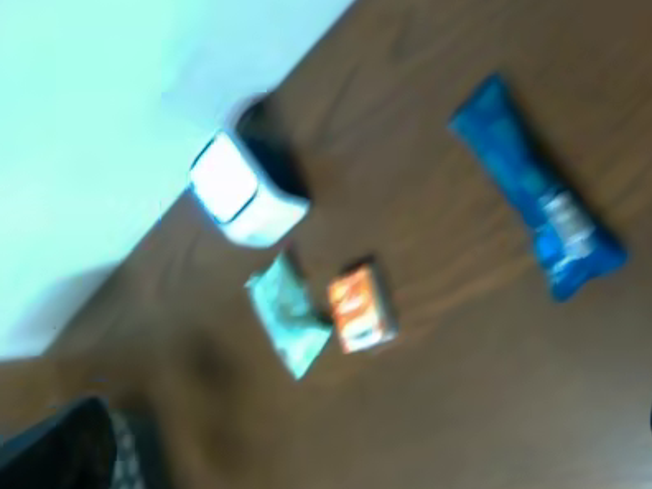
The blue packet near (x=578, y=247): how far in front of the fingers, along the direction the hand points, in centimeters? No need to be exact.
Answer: 29 cm
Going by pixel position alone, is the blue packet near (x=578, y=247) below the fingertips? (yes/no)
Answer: no
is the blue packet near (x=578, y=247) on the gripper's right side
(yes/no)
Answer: yes
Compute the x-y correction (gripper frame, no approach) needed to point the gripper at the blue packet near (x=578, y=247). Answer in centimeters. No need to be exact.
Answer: 16 cm to the right, 11 cm down
